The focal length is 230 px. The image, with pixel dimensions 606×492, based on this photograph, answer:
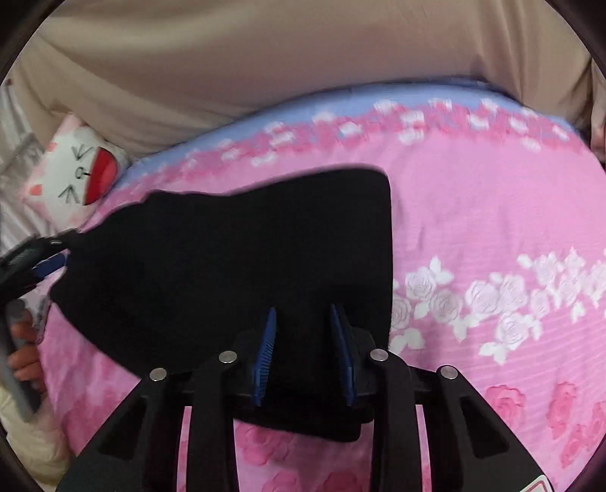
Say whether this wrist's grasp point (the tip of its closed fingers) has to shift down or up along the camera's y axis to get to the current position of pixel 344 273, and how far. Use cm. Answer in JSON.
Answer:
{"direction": "up", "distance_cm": 2.6}

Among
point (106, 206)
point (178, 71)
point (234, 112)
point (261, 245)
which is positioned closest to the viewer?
point (261, 245)

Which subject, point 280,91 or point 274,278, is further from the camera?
point 280,91

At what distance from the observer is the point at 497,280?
0.119m

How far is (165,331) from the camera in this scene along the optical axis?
166mm

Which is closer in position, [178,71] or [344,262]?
[344,262]

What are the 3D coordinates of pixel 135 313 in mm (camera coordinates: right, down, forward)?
(-162, 54, 181)

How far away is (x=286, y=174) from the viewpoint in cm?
25.7

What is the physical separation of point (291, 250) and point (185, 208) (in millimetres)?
144

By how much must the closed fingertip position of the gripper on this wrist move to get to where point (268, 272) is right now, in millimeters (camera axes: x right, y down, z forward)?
(-25, -26, 33)

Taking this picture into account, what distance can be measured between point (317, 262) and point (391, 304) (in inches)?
2.12

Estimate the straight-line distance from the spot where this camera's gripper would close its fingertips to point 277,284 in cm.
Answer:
3.7

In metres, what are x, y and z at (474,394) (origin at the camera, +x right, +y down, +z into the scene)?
(0.056, 0.046, 0.052)

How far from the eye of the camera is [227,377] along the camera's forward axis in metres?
0.071

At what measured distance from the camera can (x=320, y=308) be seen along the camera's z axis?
0.452 ft

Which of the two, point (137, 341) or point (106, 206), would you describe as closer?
point (137, 341)

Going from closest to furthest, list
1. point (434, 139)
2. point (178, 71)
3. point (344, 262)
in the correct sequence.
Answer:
1. point (344, 262)
2. point (434, 139)
3. point (178, 71)

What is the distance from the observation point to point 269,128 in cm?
35.2

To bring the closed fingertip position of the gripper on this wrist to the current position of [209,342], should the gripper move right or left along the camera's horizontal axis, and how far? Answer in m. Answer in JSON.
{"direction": "left", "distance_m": 0.068}

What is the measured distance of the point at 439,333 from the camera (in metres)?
0.117

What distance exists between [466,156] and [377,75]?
20.9 cm

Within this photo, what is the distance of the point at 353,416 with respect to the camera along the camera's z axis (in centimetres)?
10.4

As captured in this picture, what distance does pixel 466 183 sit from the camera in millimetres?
173

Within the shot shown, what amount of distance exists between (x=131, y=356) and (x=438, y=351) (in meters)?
0.237

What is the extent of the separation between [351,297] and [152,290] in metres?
0.179

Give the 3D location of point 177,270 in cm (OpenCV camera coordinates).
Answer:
(-11.3, 1.2, 19.0)

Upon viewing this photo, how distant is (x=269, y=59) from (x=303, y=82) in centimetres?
7.3
